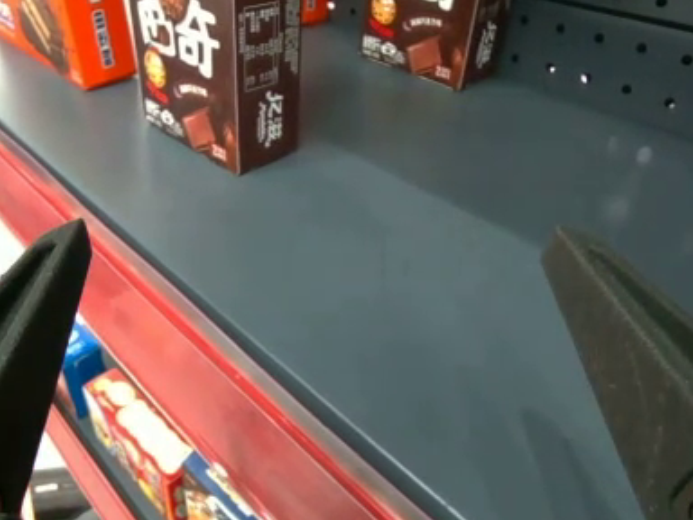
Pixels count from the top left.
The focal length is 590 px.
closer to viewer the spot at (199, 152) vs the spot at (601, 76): The spot at (199, 152).
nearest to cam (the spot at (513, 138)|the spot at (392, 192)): The spot at (392, 192).
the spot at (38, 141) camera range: 0.33 m.
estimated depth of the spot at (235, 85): 0.29 m.
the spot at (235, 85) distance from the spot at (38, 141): 0.13 m.
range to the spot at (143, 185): 0.30 m.
